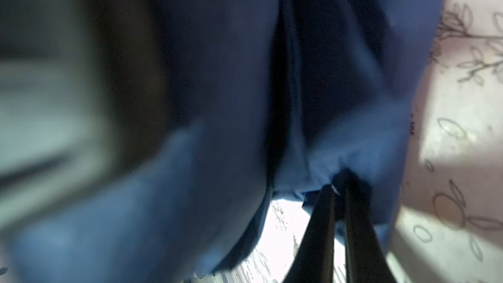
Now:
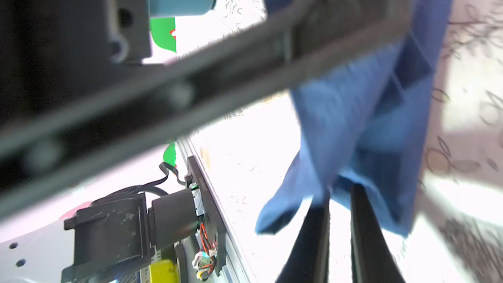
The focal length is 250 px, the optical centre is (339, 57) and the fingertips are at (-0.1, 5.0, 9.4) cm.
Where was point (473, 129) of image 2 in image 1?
[499, 180]
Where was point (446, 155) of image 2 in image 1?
[461, 205]
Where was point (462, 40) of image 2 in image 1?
[486, 61]
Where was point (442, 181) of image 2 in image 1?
[454, 236]
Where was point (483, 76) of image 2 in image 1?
out of view
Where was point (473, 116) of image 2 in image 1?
[499, 163]
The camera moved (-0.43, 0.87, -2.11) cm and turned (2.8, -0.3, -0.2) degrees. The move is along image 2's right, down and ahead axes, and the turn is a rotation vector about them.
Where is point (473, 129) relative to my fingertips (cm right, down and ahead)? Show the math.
In image 1: (499, 180)
Lens distortion: small
Without the rotation = (499, 180) rotated by (-2.8, 0.3, 0.2) degrees = (505, 197)
Shift in y = 197 - 129 = 68 px
Pixels from centre = 197 - 57 = 140 px
Depth = (focal length · move down - pixels from centre · move ahead) / shift = (250 · 0.87 - 140 · (-2.11)) / 68 = (217.5 - (-295.4)) / 68 = 512.9 / 68 = 7.5 cm
Right of the camera ≈ 4.0 cm
Down from the camera ≈ 2.0 cm
Offset = (right, down, depth) - fingertips = (4.0, 2.0, 7.5) - (-0.1, 5.0, 9.4) = (4.1, -3.0, -1.9) cm
Would closing now pinch that exact spot? no
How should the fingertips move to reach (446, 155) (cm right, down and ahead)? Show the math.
In image 1: (461, 205)
Lens distortion: small
Without the rotation = (461, 205) rotated by (-2.8, 0.3, 0.2) degrees = (466, 223)
Shift in y = 223 - 155 = 68 px
Pixels from centre = 223 - 57 = 166 px
Depth = (focal length · move down - pixels from centre · move ahead) / shift = (250 · 0.87 - 166 · (-2.11)) / 68 = (217.5 - (-350.26)) / 68 = 567.76 / 68 = 8.3 cm
Right of the camera ≈ 3.6 cm
Down from the camera ≈ 3.1 cm
Offset = (right, down, depth) - fingertips = (3.6, 3.1, 8.3) - (-0.1, 5.0, 9.4) = (3.7, -1.9, -1.1) cm
Would closing now pinch that exact spot? no
